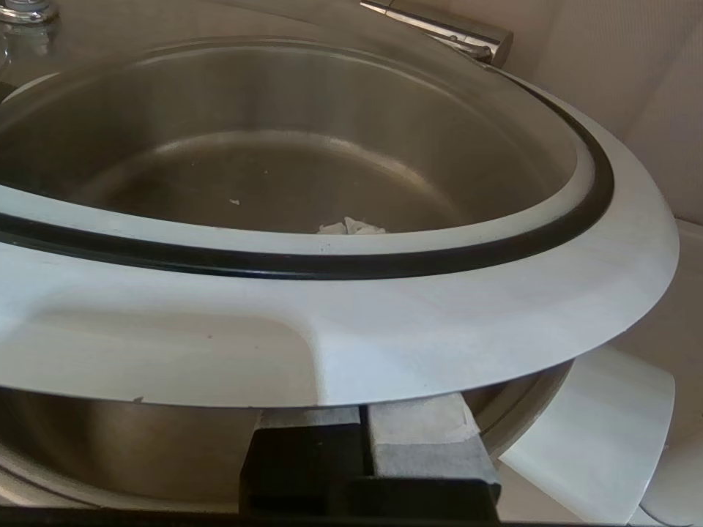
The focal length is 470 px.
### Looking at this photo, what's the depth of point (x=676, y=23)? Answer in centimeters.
The camera is 30.1 cm from point (x=676, y=23).

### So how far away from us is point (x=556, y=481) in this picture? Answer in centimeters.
Roughly 17.9 cm from the viewpoint.

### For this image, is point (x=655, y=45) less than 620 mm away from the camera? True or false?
true

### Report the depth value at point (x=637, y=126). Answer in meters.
Estimated at 0.343 m.

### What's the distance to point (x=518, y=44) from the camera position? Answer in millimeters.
About 341 mm from the camera.

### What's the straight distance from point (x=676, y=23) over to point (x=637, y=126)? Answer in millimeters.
My estimate is 65 mm.

